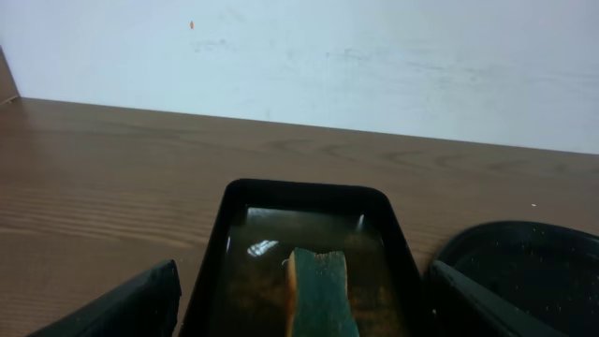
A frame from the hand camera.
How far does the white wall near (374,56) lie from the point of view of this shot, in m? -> Approximately 0.548 meters.
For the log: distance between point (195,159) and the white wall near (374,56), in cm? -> Best guess: 36.0 centimeters.
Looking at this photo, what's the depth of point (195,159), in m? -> Roughly 0.461 meters from the viewpoint.
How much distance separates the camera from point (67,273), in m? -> 0.273 meters.
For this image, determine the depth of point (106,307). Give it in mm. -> 64 millimeters, roughly.
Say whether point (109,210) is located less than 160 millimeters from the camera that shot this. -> No
